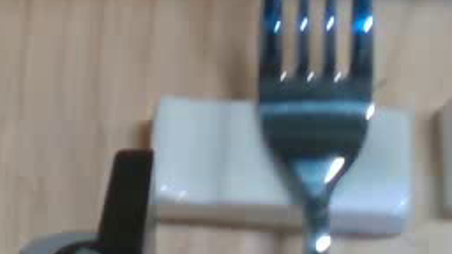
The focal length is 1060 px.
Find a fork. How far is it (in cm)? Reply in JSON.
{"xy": [316, 117], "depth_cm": 29.7}
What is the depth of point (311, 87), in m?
0.301
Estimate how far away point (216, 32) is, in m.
0.337
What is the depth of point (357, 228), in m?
0.302
